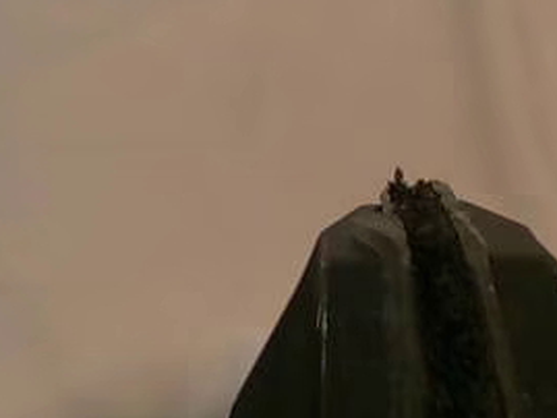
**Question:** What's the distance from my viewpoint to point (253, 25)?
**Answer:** 45.4 cm

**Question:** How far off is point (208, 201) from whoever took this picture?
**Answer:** 40.2 cm

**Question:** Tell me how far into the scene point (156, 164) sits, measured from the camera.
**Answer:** 41.3 cm

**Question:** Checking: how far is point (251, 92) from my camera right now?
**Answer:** 43.2 cm

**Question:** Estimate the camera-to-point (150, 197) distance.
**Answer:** 40.4 cm

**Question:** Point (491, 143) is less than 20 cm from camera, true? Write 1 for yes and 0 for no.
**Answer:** 0

